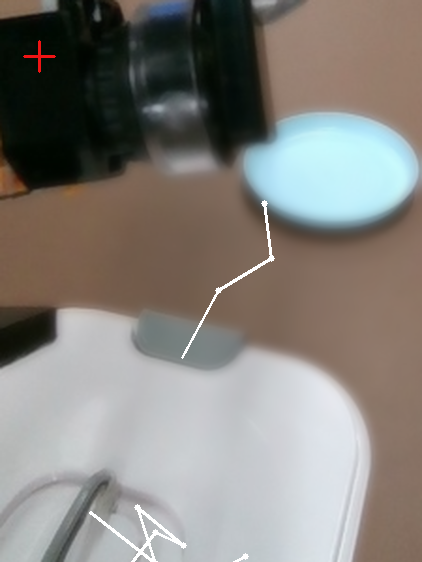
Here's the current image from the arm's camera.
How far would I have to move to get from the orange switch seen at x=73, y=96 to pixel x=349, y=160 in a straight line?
0.680 m

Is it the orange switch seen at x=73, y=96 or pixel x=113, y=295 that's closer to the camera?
The orange switch seen at x=73, y=96

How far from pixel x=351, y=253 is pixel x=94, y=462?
0.374 m

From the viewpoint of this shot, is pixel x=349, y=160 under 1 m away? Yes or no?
Yes

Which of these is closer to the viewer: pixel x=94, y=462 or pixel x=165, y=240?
Pixel x=94, y=462

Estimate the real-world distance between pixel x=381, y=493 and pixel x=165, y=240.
0.318 m

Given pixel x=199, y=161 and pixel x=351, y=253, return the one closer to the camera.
Pixel x=199, y=161

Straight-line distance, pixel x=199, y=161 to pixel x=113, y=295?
0.557 m

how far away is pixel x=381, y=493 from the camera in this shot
0.537 m

